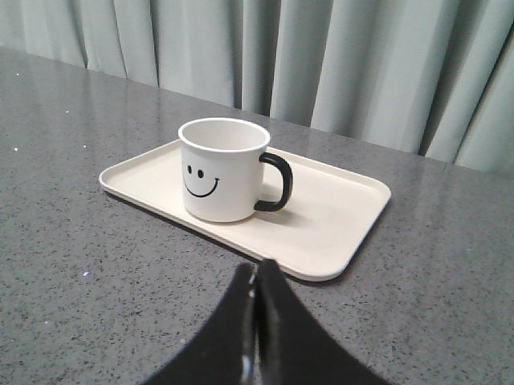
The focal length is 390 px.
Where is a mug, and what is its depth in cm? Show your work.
Pixel: (226, 156)
Endpoints: (182, 172), (288, 165)
Span in pixels = √((288 - 182)² + (172 - 165)²) = 106 px
Physical span ≈ 10.7 cm
Depth = focal length · physical span / span in pixels = 390 · 10.7 / 106 = 39.4 cm
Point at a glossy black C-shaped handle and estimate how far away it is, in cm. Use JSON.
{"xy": [268, 158], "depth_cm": 38.8}
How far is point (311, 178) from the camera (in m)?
0.525
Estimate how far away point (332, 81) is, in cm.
66.1
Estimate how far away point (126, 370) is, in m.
0.262
